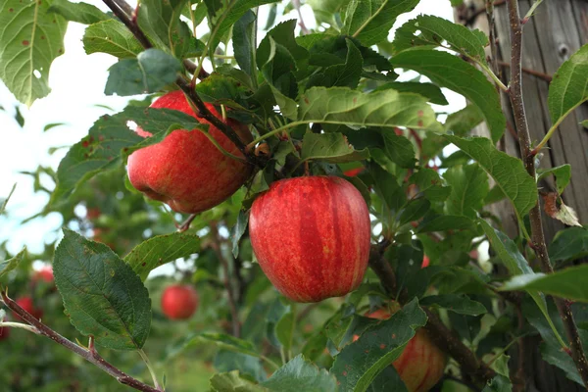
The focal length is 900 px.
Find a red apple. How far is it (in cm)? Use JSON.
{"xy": [312, 236], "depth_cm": 53.1}
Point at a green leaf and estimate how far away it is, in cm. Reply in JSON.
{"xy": [113, 143], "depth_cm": 51.1}
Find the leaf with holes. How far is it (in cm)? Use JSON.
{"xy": [101, 293], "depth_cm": 54.8}
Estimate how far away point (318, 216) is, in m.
0.531
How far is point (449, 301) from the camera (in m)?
0.618
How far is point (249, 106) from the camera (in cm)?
54.5
